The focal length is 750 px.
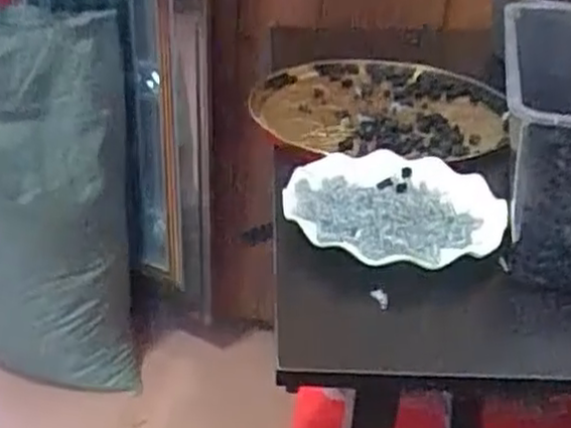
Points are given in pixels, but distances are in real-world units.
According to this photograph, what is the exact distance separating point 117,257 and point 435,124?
908 mm

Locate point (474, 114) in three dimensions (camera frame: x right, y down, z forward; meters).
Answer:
(0.218, -0.115, 0.893)

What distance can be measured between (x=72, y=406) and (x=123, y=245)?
1.162ft

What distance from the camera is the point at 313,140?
0.845m

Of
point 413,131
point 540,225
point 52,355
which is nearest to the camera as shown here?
point 540,225

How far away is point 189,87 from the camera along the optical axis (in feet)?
5.397

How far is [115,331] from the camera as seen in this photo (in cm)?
159.4

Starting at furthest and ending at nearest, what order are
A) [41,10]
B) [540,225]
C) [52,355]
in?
[52,355] → [41,10] → [540,225]

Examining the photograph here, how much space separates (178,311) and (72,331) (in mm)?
258

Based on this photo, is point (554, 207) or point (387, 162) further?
point (387, 162)

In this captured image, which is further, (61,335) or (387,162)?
(61,335)

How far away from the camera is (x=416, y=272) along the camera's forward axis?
59.3cm

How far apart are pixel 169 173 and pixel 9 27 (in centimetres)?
41.6

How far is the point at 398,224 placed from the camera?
2.053 feet

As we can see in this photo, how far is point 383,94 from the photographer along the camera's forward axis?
967 millimetres

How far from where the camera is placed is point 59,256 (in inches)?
58.40

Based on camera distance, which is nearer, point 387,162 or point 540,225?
point 540,225

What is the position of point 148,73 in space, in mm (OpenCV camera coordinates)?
(-250, -258, 1367)

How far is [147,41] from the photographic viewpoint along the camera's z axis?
1461mm

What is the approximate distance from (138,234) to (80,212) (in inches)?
5.33

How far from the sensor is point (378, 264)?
59.0 cm

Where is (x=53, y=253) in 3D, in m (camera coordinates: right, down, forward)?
(-0.465, 0.079, 1.481)

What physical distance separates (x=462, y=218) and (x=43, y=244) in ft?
3.410
